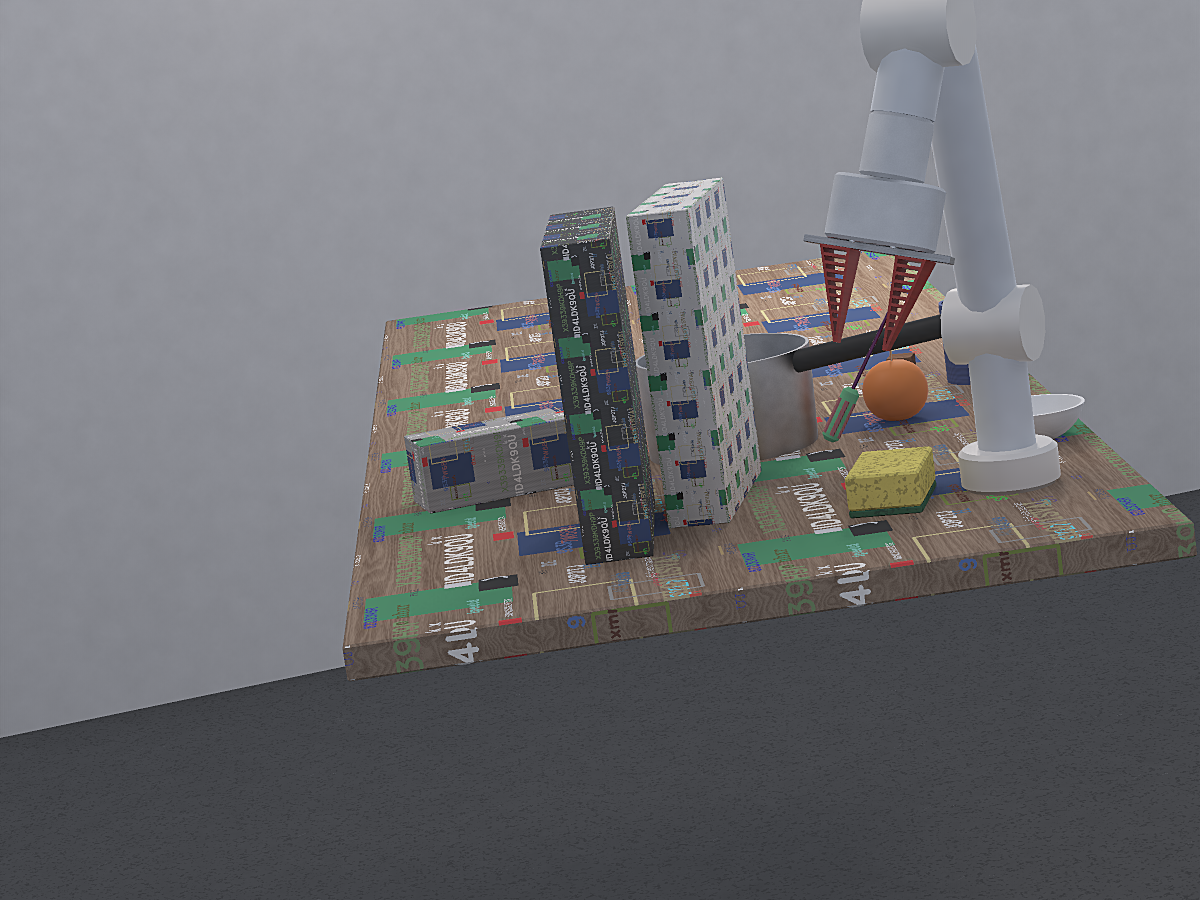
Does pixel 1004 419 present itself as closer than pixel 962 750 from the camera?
Yes

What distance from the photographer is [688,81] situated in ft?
19.63

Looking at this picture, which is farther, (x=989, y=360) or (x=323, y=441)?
(x=323, y=441)

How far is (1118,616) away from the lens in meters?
5.56

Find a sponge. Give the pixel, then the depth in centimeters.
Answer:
(890,482), 262.4 centimeters

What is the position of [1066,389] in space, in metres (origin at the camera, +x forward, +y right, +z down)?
(6.303, 0.951, -0.123)

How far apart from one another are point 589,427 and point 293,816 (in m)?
2.62

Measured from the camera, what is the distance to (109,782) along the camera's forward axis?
5420 mm

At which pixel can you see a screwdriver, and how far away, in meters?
[847,400], 2.393 meters

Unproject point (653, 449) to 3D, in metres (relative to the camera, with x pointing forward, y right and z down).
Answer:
(2.974, 0.051, 0.000)

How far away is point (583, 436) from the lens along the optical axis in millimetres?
2585

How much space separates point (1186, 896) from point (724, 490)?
5.687 feet

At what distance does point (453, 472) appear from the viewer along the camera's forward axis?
9.497 ft

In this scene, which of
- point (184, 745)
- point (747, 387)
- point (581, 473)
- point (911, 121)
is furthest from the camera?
point (184, 745)

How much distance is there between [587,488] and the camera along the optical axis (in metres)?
2.59

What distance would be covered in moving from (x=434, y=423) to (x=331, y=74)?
2557 millimetres

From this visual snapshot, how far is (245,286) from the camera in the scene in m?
5.81

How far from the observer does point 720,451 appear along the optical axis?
2.67 metres

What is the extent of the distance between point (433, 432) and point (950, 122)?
636 mm
